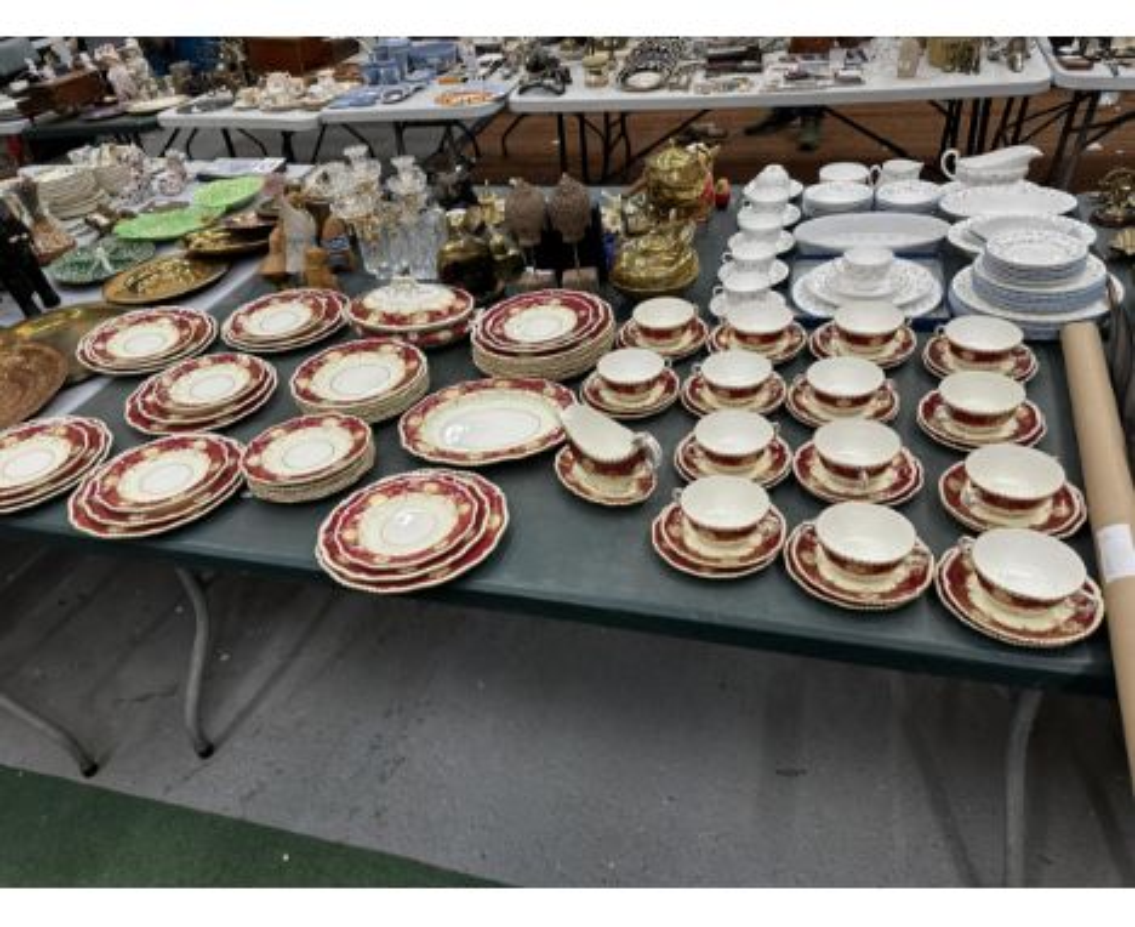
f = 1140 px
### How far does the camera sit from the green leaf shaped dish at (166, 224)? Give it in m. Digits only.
2.38

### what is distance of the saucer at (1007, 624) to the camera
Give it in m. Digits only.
1.18

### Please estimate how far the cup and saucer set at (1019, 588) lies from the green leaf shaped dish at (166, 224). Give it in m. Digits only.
1.88

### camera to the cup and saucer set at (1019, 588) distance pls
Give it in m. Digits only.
1.18

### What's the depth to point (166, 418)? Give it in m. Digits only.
1.64

